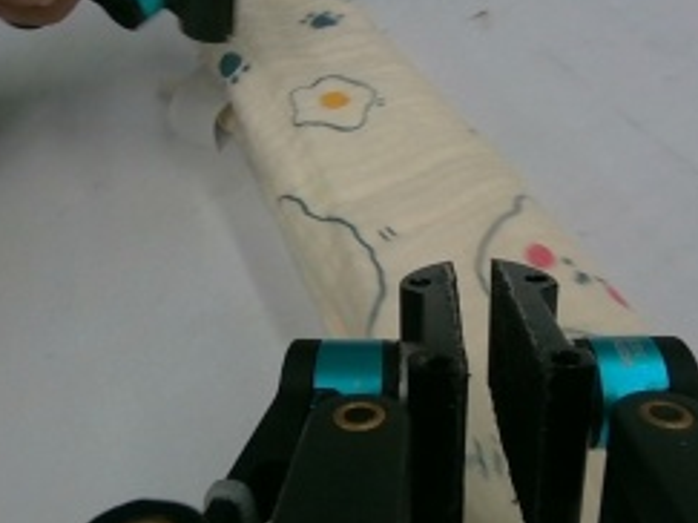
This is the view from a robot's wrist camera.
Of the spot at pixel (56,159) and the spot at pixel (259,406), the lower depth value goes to the spot at pixel (259,406).
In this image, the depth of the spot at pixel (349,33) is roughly 26 centimetres.
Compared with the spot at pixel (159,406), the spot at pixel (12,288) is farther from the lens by 6 centimetres.
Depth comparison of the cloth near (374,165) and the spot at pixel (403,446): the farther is the cloth near (374,165).
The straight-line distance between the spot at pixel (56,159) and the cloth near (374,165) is 18 centimetres.
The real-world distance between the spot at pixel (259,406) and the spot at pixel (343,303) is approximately 4 centimetres.
